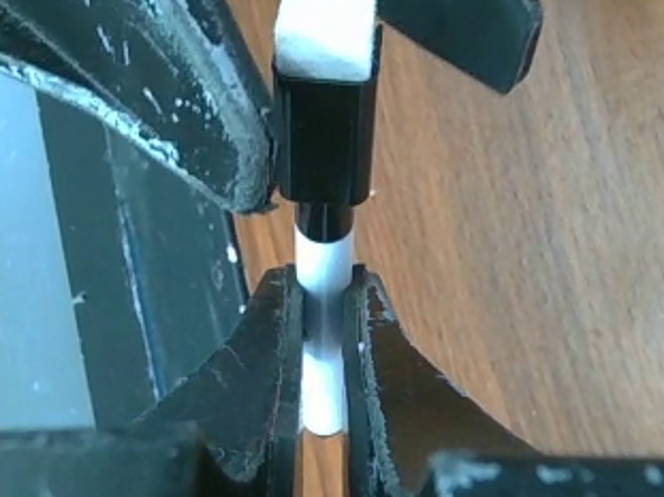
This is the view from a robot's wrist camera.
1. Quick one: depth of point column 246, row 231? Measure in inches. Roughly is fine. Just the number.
13
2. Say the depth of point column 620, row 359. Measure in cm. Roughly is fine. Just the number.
24
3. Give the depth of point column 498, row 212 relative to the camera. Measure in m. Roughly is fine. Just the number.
0.26
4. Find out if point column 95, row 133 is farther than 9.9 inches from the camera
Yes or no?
yes
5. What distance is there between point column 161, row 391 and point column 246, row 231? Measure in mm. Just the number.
87
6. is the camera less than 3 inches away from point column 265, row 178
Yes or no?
no
